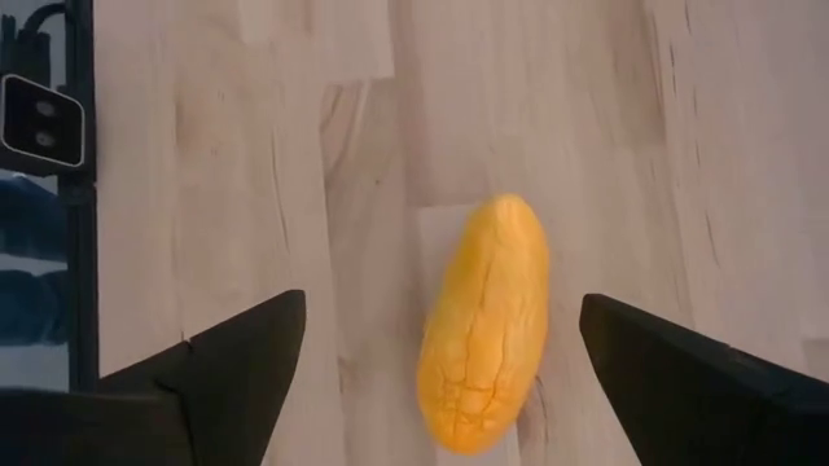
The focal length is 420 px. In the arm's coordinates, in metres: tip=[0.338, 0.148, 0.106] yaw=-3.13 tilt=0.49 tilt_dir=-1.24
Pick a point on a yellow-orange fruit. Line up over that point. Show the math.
Yellow-orange fruit: pixel (483, 322)
Going straight down, the gripper lands at: (463, 297)
Offset right in the picture ≈ 0.008 m
Offset up in the picture ≈ -0.010 m
Picture right, in the arm's axes = (cos(yaw), sin(yaw)) = (cos(-3.13), sin(-3.13)) = (-1.000, -0.012)
Picture up, in the arm's axes = (-sin(yaw), cos(yaw)) = (0.012, -1.000)
Move = offset right × picture right + offset up × picture up = 0.008 × (-1.000, -0.012) + (-0.010) × (0.012, -1.000) = (-0.008, 0.010) m
Goal = tip + move = (0.338, 0.148) + (-0.008, 0.010) = (0.330, 0.158) m
Distance to move = √((-0.008)² + 0.010²) = 0.013 m
Lined up already (within 0.02 m)? 0.013 < 0.02, so yes
